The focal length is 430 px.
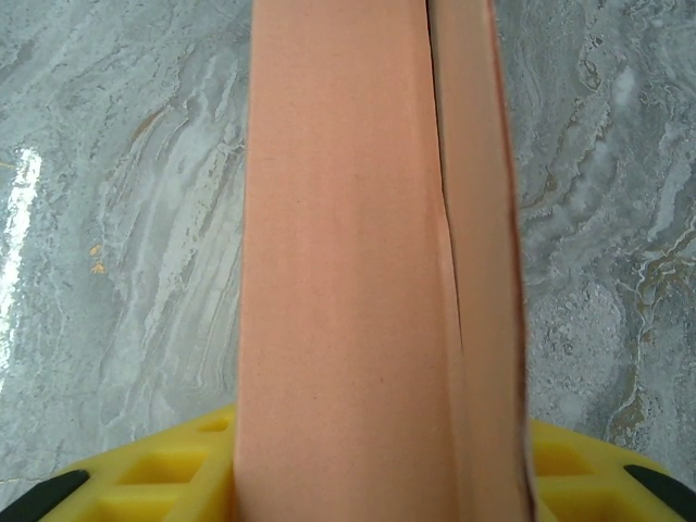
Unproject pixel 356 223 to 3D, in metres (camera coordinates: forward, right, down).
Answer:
(0.075, 0.001, -0.007)

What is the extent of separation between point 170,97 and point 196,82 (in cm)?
1.4

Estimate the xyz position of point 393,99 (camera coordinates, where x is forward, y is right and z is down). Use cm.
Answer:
(8.2, 0.8, -3.1)

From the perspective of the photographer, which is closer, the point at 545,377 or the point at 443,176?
the point at 443,176

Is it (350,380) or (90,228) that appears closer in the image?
(350,380)

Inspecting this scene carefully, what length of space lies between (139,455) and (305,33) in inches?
3.29

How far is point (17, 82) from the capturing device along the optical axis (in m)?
0.17

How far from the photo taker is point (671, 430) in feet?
0.67

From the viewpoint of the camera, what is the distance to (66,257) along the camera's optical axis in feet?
0.52

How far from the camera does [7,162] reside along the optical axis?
163mm

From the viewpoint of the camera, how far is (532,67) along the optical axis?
9.70 inches

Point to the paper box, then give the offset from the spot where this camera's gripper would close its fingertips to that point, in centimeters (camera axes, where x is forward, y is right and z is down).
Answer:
(359, 272), offset (-2.1, 0.1, -3.4)

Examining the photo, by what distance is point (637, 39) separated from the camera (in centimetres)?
27.7

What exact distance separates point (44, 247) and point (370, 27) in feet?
0.48

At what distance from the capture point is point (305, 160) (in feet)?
0.26

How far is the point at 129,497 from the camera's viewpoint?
0.191 ft

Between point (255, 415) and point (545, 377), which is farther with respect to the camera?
point (545, 377)

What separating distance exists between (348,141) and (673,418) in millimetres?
226
